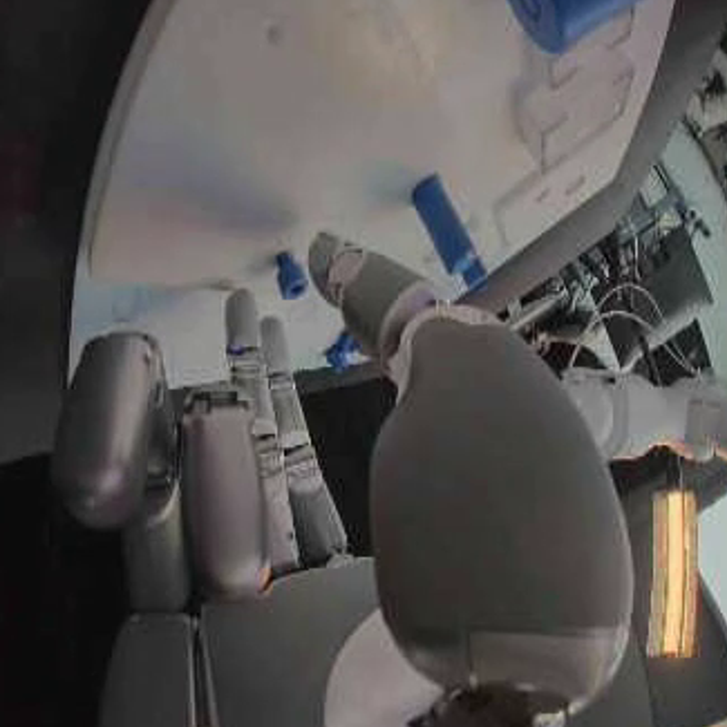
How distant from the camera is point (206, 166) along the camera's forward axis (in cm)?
8.5

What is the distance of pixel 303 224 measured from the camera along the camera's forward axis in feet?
0.446

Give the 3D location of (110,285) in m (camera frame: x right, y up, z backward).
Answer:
(-0.102, 0.027, -0.095)

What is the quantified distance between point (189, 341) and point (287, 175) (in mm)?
106

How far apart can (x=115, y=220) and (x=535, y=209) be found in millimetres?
301

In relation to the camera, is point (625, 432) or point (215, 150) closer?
point (215, 150)

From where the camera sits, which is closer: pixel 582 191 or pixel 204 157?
pixel 204 157

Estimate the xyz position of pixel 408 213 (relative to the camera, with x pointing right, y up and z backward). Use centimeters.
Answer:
(2.7, 7.1, -17.0)

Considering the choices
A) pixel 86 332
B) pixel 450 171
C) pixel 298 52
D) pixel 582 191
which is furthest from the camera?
pixel 582 191

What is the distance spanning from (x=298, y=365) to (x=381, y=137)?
211 millimetres

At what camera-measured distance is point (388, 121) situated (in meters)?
0.108

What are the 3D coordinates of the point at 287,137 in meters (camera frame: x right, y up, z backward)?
(-0.026, 0.064, -0.093)

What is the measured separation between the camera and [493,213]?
0.710ft

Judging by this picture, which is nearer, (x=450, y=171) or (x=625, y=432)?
(x=450, y=171)

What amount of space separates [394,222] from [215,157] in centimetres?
11.0

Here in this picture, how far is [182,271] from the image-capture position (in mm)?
116

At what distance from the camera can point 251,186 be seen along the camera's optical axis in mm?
102

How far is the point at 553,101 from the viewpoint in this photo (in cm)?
11.4

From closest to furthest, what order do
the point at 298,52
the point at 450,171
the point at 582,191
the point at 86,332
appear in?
the point at 298,52
the point at 86,332
the point at 450,171
the point at 582,191

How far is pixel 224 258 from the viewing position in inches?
4.93

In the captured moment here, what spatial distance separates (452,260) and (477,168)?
71mm

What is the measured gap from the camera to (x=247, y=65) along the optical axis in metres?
0.066

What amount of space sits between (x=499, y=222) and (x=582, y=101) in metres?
0.122
